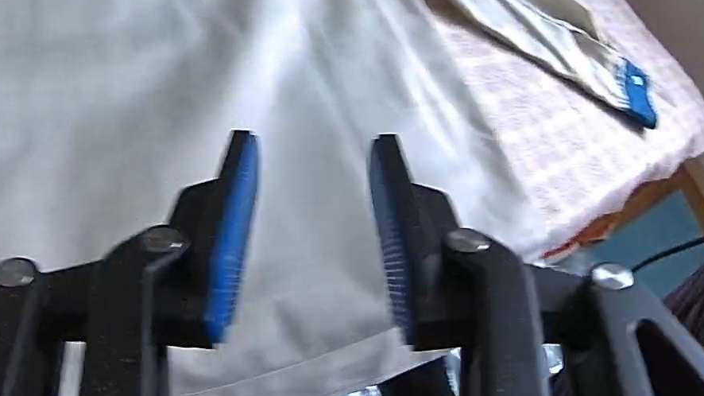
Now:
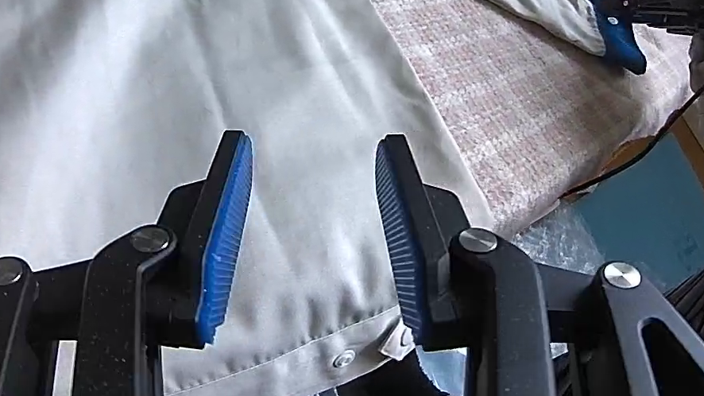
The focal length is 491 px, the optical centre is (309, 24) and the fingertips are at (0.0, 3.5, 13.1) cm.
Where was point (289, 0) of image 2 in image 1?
[394, 53]
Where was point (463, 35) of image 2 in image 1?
[518, 88]
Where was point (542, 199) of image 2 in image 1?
[580, 217]
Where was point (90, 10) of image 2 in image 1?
[240, 48]
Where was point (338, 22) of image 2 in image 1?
[428, 72]
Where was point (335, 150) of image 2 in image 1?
[432, 172]
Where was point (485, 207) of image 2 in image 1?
[541, 221]
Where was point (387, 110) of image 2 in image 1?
[466, 142]
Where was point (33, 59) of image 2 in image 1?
[198, 83]
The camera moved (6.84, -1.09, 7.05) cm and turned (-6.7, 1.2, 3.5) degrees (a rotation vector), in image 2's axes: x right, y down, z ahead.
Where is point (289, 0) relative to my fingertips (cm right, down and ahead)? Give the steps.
Same point in image 1: (394, 53)
Lens distortion: small
Corrected for the turn = (394, 53) rotated by (6.7, -1.2, -3.5) degrees = (383, -9)
Shift in x = 383 − 289 = 94 px
Pixels from centre = 383 − 309 = 74 px
Depth = (focal length × move right − pixels from centre × move ahead) / shift = (491 × 6.84 − 74 × 7.05) / 94 = (3358.44 − 521.7) / 94 = 2836.74 / 94 = 30.2 cm
Right of the camera = (x − centre x) × depth / focal length = (289 − 309) × 30.2 / 491 = -1.2 cm
Down from the camera = (y − centre y) × depth / focal length = (0 − 24) × 30.2 / 491 = -1.5 cm
Offset = (right, down, depth) − fingertips = (-1.2, -1.5, 30.2) − (0.0, 3.5, 13.1) = (-1.2, -5.0, 17.1) cm
Between the fingers? no
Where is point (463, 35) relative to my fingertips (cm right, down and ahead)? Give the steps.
Same point in image 1: (518, 88)
Lens distortion: too large to triangulate
Depth ≈ 35.2 cm
Right of the camera ≈ 11.4 cm
Down from the camera ≈ 0.8 cm
Offset = (right, down, depth) − fingertips = (11.4, 0.8, 35.2) − (0.0, 3.5, 13.1) = (11.4, -2.7, 22.1) cm
Between the fingers? no
